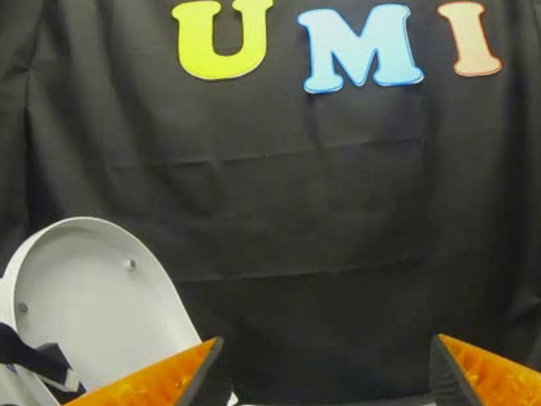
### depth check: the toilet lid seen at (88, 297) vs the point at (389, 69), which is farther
point at (389, 69)

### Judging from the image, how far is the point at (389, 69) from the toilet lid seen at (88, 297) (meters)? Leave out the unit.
1.13

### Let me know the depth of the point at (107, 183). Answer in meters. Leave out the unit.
1.25

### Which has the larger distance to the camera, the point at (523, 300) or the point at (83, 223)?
point at (523, 300)

